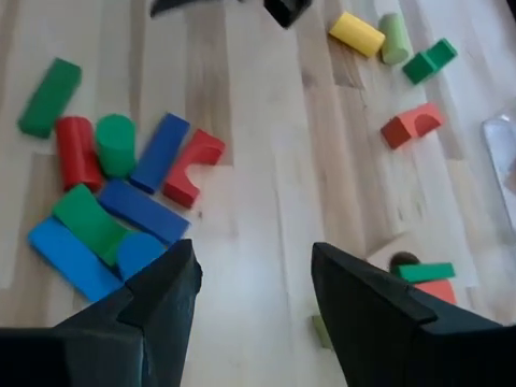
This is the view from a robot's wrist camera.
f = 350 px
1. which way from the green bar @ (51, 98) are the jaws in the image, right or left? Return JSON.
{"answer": "right"}
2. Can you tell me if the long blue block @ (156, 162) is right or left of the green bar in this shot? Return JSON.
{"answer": "right"}
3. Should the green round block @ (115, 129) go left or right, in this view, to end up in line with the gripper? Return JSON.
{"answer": "right"}
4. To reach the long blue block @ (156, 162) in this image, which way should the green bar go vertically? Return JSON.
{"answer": "down"}
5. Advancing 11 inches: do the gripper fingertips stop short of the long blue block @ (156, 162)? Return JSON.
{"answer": false}
